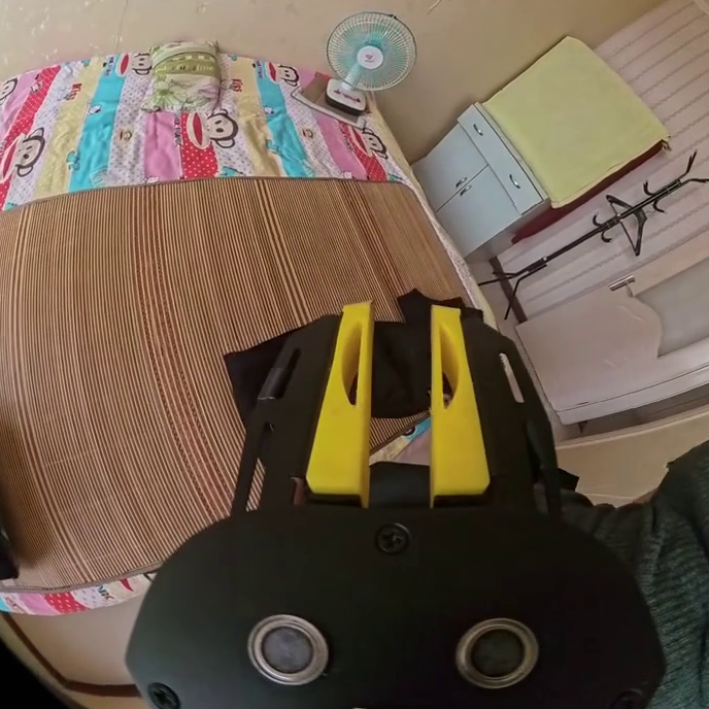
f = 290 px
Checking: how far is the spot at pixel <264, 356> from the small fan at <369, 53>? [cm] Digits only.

153.3

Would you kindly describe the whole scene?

A black gripper with yellow fingers is held over a bed in a bedroom. The bed has a colourful cartoon-print cover with a brown mat on top, along with a pillow, a small fan and some dark fabric. Beside the bed are a pale cabinet, a yellow-covered surface and a black coat stand lying at an angle in the view.

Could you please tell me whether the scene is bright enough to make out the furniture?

Yes, it's bright enough.

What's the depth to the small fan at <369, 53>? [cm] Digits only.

94.7

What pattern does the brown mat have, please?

Thin stripes

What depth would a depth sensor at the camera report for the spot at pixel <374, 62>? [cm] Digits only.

99.6

